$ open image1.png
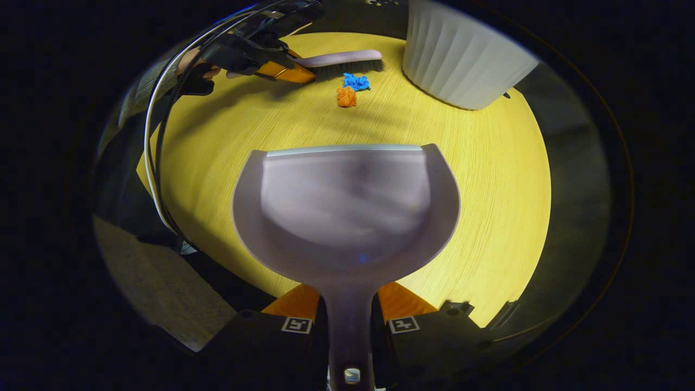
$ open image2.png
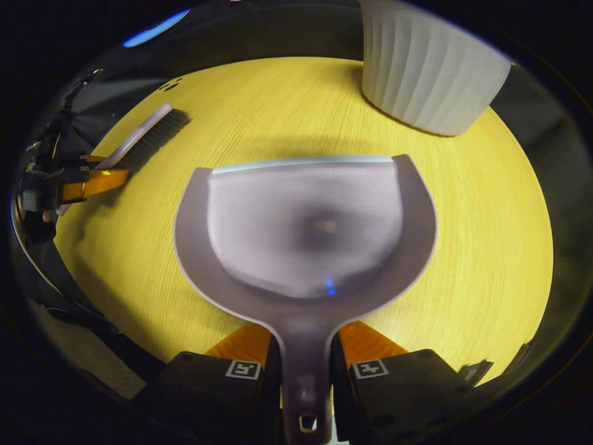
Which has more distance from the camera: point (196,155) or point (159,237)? point (196,155)
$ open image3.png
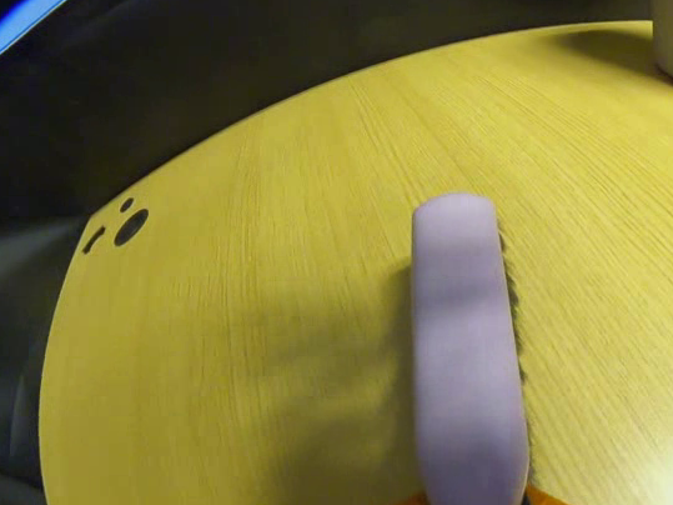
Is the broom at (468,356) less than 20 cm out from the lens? yes
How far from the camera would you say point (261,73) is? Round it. approx. 40 cm
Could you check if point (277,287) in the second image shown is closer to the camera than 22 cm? yes
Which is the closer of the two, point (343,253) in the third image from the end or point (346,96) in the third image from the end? point (343,253) in the third image from the end
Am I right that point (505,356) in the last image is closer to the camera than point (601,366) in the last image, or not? yes
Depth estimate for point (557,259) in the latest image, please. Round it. approx. 17 cm
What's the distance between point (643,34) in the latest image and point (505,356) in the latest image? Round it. approx. 52 cm
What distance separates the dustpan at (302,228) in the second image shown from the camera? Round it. approx. 17 cm
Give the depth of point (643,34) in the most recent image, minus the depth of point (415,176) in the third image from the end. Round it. 15 cm
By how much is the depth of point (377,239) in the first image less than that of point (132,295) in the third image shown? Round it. 15 cm
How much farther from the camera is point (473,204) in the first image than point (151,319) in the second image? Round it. 4 cm
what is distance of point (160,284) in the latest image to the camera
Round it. approx. 30 cm
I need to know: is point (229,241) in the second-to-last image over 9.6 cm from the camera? yes
